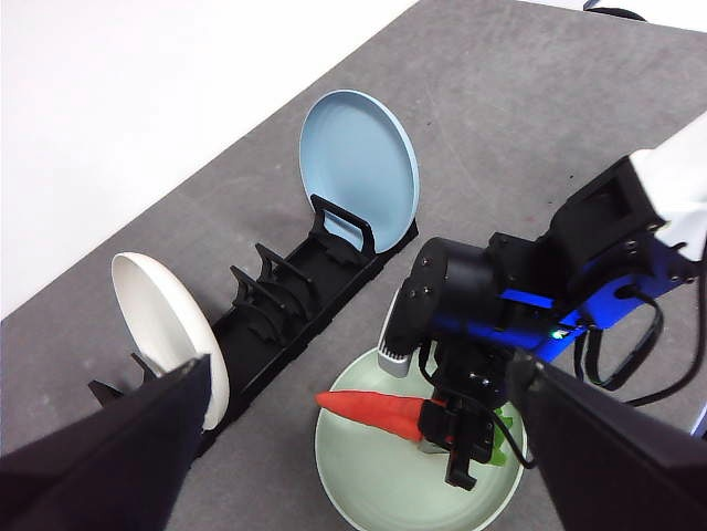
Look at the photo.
**What is the depth value of the plate at pixel (370, 481) (centimetres)? Answer in a sentence.**
Relative to the camera, the plate at pixel (370, 481) sits at a depth of 47.3 cm.

**what move, relative to the hand itself, reaches the carrot at pixel (370, 408)
I need it in centimetres. Answer in a sentence.**
Measured from the fingertips in the gripper frame, the carrot at pixel (370, 408) lies 0.7 cm right, 18.4 cm down and 23.3 cm forward.

**Say the move that gets the fingers lined up with the plate at pixel (370, 481). I need it in centimetres. Answer in a sentence.**
Before approaching the plate at pixel (370, 481), the arm must first move 0.8 cm right and 28.3 cm down.

